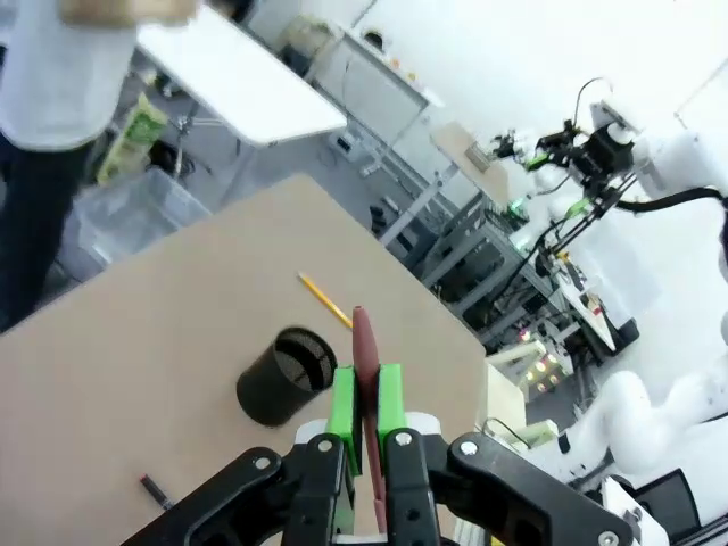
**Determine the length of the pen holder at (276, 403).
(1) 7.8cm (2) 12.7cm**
(2)

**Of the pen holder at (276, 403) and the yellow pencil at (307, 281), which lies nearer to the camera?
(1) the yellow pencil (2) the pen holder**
(2)

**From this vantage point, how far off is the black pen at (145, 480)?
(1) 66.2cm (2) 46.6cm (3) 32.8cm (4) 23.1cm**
(3)

